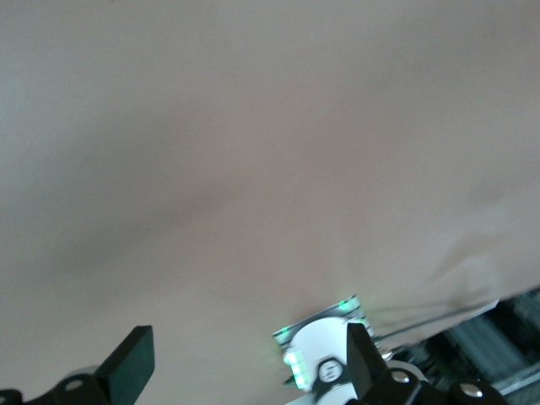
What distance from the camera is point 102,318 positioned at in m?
0.572

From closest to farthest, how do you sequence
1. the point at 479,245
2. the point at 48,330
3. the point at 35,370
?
the point at 48,330 < the point at 35,370 < the point at 479,245

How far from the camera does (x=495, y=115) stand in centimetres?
53.7

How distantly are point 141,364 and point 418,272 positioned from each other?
25.80 inches

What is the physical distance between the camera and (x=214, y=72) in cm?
42.4

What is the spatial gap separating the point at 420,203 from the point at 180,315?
1.597 feet

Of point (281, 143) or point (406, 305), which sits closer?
point (281, 143)

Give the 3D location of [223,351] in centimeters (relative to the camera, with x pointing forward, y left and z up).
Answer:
(67.3, 10.2, -30.0)

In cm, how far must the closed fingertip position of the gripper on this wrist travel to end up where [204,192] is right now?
35.9

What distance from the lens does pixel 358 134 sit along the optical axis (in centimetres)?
50.5

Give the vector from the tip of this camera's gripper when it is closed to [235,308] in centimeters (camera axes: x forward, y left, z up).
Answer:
(46.0, 6.0, -13.3)

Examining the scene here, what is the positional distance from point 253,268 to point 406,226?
0.969 ft

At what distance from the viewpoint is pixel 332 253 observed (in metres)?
0.608

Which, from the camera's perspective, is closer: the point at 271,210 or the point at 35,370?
the point at 271,210

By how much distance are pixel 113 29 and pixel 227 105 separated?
0.157 m

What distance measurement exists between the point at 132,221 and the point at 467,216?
0.608 metres

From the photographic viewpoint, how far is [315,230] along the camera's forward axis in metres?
0.576

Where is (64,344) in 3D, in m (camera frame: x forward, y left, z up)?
(0.581, 0.373, -0.248)

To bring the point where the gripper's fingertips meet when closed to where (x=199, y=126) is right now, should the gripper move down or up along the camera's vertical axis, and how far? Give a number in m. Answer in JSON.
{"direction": "up", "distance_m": 0.173}

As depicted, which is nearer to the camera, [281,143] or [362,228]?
[281,143]

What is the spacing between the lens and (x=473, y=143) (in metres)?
0.554

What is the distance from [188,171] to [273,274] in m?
0.249

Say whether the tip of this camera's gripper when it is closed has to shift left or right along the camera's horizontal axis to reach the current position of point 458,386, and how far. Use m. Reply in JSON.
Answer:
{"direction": "right", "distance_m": 0.066}

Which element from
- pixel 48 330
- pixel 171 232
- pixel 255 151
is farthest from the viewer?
pixel 48 330

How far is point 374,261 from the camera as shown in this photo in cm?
63.8

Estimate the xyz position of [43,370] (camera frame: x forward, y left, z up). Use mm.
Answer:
(599, 423, -304)

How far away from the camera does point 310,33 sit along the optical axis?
0.425m
